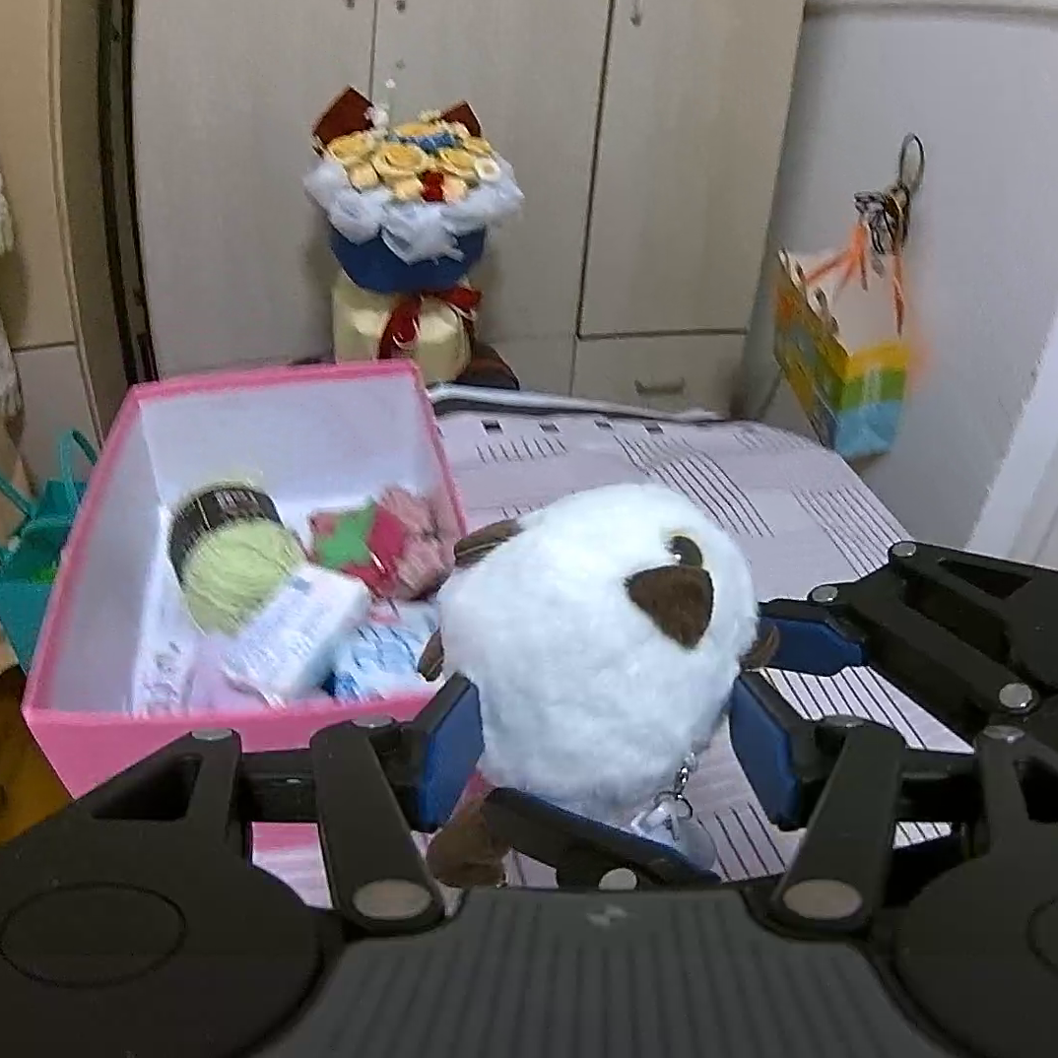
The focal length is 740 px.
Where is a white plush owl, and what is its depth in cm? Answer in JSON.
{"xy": [605, 637], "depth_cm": 13.6}
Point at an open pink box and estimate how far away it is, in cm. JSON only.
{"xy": [102, 519], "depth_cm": 34.2}
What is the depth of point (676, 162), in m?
1.115
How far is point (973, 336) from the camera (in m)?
0.828
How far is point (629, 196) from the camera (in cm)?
112.4
